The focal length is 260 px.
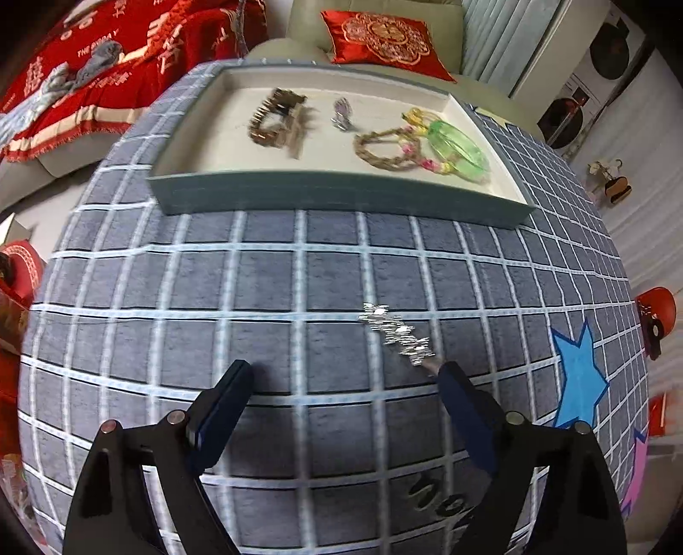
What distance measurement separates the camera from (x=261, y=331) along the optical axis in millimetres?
127

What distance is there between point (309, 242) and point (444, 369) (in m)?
0.102

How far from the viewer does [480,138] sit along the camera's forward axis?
8.88 inches

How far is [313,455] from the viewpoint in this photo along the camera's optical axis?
0.353ft

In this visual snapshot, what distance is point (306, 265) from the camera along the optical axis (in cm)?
14.7

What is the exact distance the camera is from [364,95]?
253mm

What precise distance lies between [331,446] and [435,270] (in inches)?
4.77

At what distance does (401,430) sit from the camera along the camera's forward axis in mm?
120

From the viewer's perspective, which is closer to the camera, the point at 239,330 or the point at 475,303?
the point at 239,330

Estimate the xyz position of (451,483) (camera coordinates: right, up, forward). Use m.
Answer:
(0.060, -0.107, 0.110)

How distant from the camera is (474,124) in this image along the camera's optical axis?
229mm

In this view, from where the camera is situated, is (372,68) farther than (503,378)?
Yes

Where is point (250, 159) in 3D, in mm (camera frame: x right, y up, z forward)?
(-71, 100, 171)

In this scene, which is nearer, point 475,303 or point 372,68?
point 475,303

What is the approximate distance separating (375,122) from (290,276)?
19.1 centimetres

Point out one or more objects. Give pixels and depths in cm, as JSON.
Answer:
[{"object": "silver hairpin", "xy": [396, 333], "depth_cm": 13.8}]

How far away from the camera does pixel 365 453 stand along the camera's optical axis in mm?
112

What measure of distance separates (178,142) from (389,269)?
180mm
